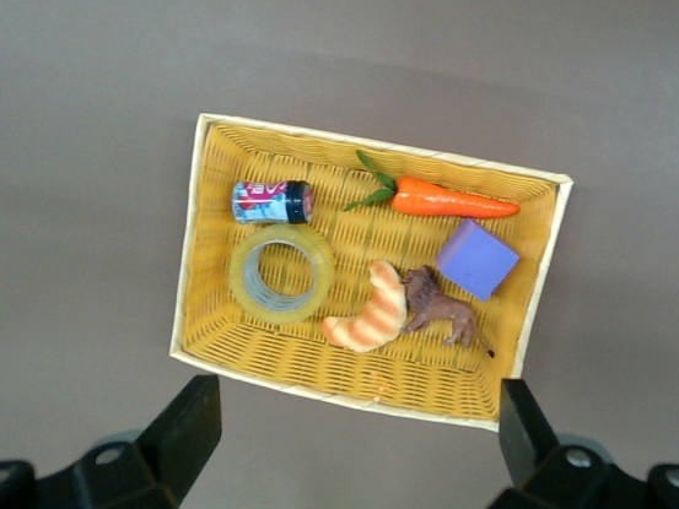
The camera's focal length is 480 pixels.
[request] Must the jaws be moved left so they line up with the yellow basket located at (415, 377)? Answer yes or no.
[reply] No.
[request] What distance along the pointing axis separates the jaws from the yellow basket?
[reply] 0.380 m.
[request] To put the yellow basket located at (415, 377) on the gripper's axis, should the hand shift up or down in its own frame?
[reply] Down.
